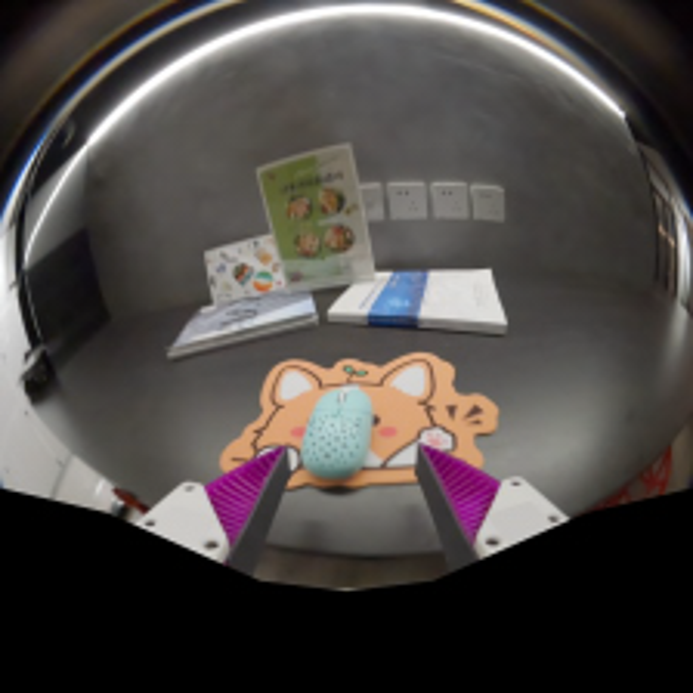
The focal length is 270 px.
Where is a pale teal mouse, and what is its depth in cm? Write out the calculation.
Location: (338, 434)
Edges: (306, 426), (370, 439)
Size in pixels = sqrt((370 - 306)^2 + (439 - 426)^2) = 65 px
True size ≈ 5.6 cm
Depth = focal length * true size / size in pixels = 270 * 5.6 / 65 = 23.3 cm
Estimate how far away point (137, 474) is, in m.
0.213
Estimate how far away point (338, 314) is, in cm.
46.2
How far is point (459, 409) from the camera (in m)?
0.258
